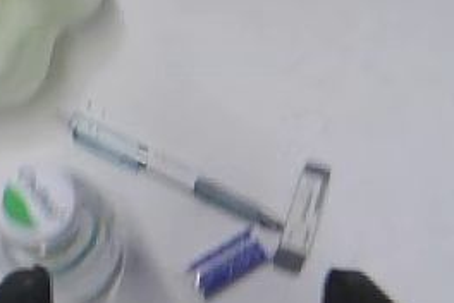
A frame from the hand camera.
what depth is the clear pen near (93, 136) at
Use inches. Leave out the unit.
19.4
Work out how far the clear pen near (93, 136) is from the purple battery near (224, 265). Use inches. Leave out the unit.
4.2
